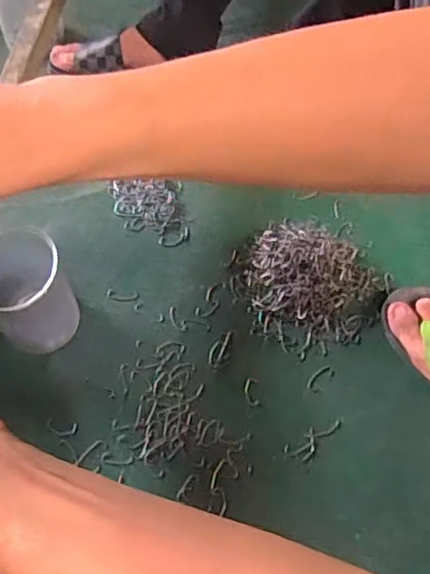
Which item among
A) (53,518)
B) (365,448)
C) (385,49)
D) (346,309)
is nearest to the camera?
(53,518)

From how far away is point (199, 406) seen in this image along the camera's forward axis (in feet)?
2.31

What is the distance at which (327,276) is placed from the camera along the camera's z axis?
76.2 cm

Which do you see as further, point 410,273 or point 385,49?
point 410,273

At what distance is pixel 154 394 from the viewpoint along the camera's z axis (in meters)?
0.71

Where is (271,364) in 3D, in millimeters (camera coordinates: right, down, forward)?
(65, 92, 730)

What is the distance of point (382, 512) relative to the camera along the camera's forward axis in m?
0.65

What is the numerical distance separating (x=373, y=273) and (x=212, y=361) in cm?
23.3

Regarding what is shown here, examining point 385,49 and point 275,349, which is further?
point 275,349

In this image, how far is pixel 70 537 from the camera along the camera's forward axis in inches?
9.46

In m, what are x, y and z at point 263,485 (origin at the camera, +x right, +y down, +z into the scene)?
(0.051, 0.213, 0.661)

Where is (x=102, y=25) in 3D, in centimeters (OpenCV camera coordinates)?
(-18.8, -43.4, 102.6)

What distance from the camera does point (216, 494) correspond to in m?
0.65

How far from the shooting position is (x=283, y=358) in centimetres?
73.5

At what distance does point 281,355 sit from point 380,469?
0.16 m

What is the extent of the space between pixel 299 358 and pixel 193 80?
51.8cm

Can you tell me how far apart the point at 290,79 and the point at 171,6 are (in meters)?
0.66

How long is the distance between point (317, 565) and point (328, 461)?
42.4cm

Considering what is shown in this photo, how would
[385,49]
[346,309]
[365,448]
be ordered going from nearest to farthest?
[385,49]
[365,448]
[346,309]

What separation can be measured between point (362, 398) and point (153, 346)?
0.815ft

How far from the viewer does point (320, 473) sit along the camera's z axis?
2.203ft

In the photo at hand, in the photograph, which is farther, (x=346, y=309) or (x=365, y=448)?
(x=346, y=309)

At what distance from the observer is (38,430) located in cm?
68.0
